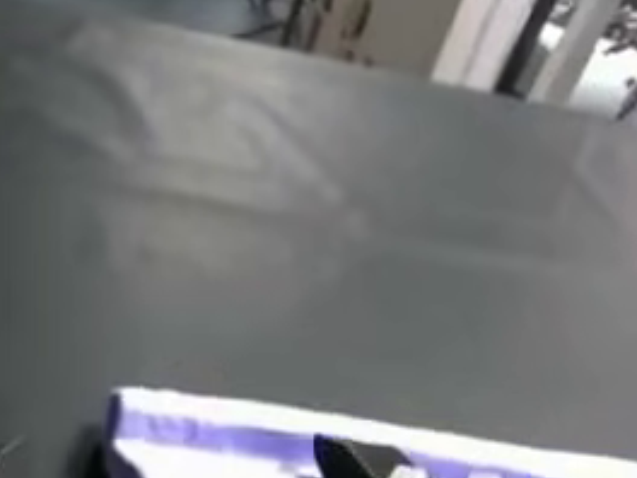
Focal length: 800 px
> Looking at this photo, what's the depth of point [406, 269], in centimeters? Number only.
36.9
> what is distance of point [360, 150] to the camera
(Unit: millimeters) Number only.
447
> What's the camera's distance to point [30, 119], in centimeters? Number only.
36.8
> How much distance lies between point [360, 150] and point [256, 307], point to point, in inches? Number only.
6.4
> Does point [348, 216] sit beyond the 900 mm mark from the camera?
no
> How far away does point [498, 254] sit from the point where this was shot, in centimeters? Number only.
40.5
